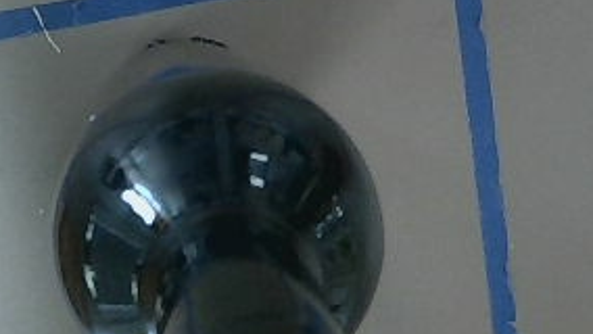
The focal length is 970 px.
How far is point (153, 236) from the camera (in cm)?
18.8
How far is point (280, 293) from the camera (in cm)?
14.3
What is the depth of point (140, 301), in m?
0.189
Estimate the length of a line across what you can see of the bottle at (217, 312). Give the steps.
Physical span: about 6.1 cm
Opposite edges: (82, 321), (367, 304)
Span in the image = sqrt((367 - 82)^2 + (321 - 304)^2) = 286 px
